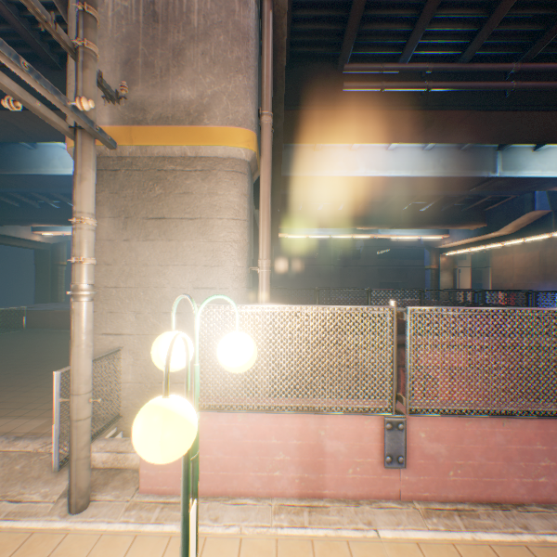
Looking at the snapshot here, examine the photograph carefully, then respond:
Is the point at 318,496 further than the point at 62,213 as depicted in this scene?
No

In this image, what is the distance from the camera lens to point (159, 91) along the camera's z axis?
4.95m

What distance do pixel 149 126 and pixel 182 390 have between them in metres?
4.43

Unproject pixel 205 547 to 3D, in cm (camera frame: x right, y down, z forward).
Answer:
(-69, 254, 275)

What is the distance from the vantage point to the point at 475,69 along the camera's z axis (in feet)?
29.3

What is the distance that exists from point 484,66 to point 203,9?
331 inches

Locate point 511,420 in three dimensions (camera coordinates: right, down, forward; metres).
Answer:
(2.66, 1.63, 3.43)

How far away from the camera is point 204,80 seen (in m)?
4.96

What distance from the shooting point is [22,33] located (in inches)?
312

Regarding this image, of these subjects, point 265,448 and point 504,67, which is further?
point 504,67

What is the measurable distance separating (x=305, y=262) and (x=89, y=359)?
44.3m

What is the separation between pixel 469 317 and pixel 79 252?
1585 centimetres

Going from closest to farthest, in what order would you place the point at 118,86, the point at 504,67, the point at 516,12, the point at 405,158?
1. the point at 118,86
2. the point at 516,12
3. the point at 504,67
4. the point at 405,158

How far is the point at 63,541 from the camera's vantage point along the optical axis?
9.04ft

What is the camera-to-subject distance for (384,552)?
2756 millimetres

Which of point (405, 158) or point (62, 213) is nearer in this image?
point (405, 158)

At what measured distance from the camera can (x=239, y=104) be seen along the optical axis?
4998 millimetres

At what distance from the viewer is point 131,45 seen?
16.3ft

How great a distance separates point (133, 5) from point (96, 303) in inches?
198

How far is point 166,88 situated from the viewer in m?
4.95

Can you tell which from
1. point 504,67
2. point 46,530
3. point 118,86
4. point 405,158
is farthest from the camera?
point 405,158

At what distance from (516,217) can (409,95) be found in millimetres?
19134

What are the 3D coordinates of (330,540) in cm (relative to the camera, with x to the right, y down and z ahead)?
(50, 256, 287)
